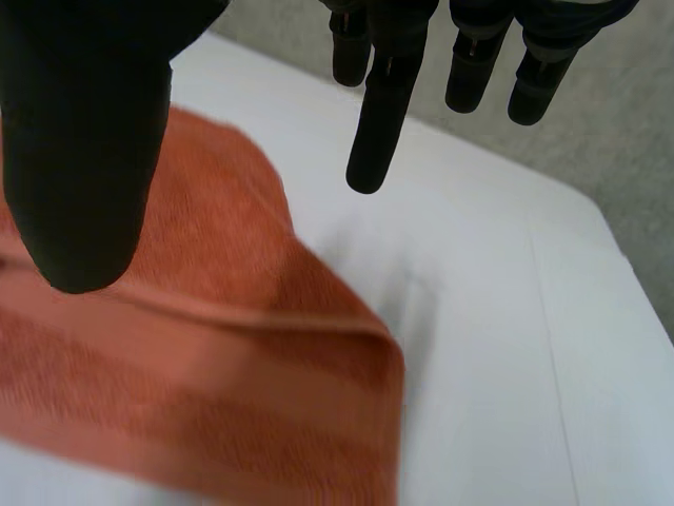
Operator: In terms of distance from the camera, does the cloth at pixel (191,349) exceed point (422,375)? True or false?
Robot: false
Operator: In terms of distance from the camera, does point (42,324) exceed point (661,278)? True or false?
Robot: false
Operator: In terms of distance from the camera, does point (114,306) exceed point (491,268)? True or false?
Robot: false
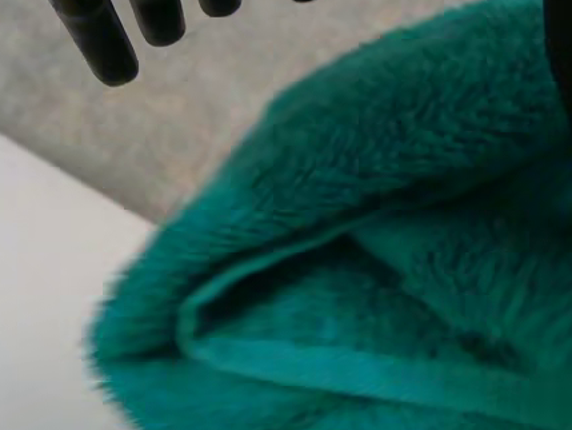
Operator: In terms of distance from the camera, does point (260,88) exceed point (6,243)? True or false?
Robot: true
